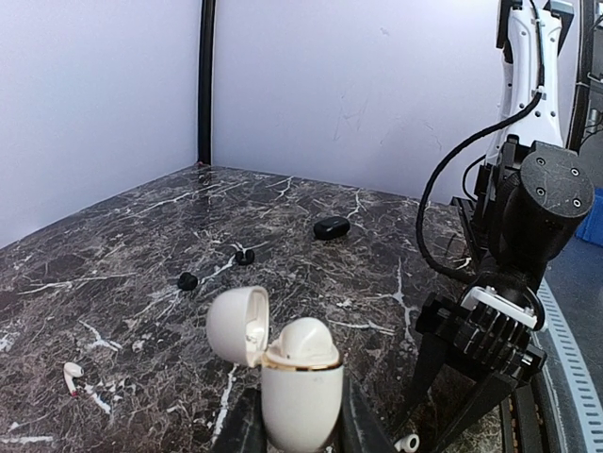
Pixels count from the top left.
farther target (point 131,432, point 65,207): Point 65,207
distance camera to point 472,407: 16.5 centimeters
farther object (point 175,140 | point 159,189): Point 175,140
